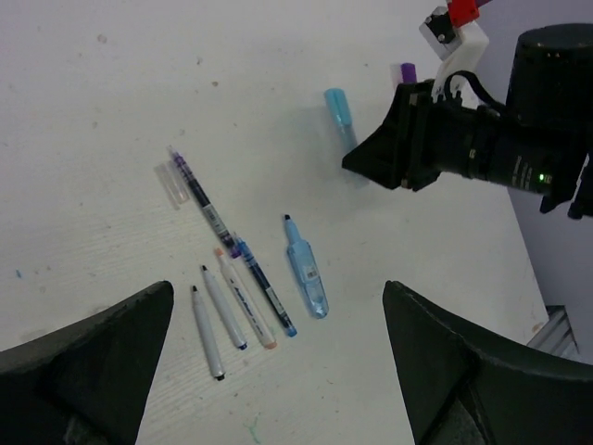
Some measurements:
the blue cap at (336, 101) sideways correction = right by 55 mm
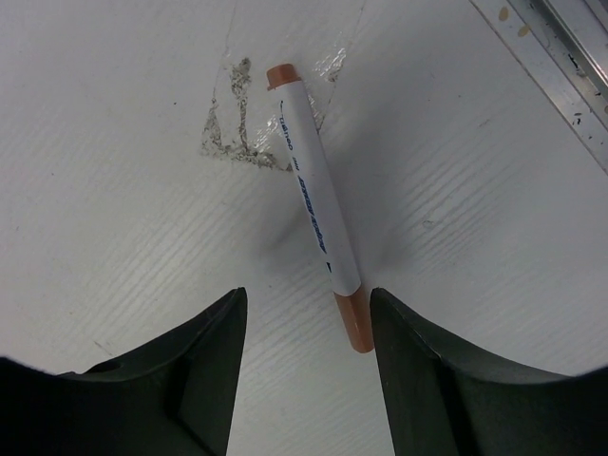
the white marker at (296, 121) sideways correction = left by 4 mm
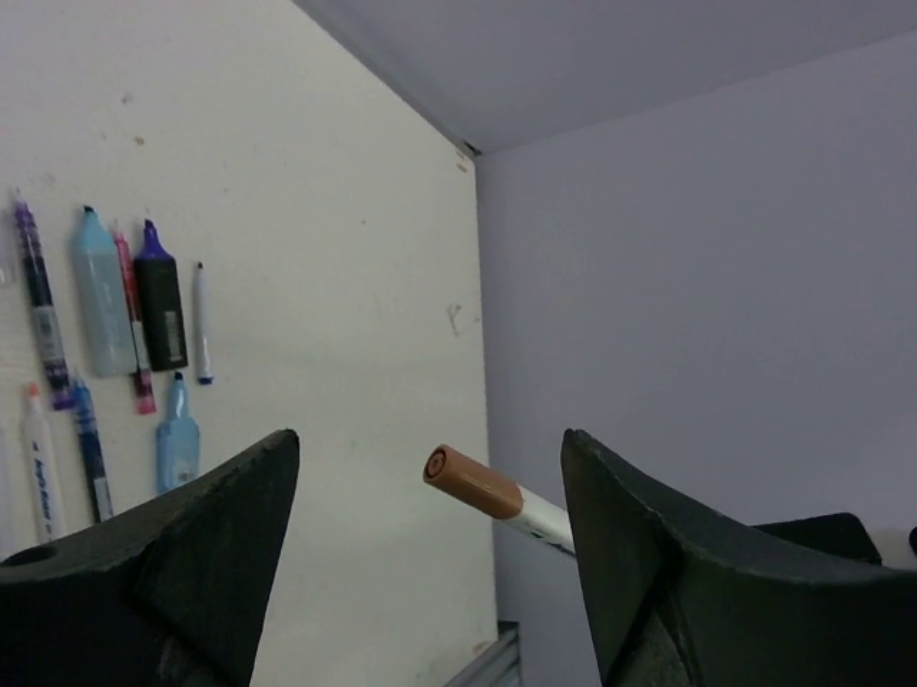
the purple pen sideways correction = left by 221 mm
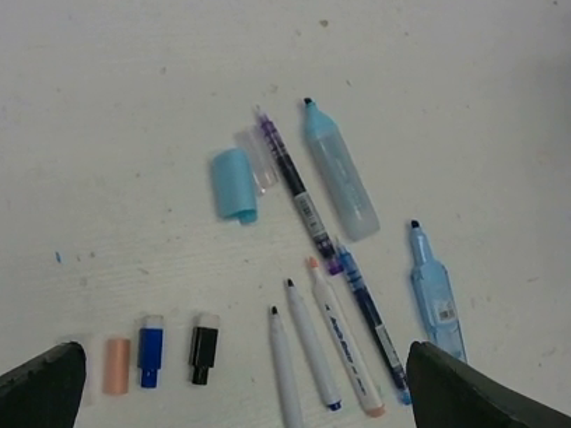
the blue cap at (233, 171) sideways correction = left by 21 mm
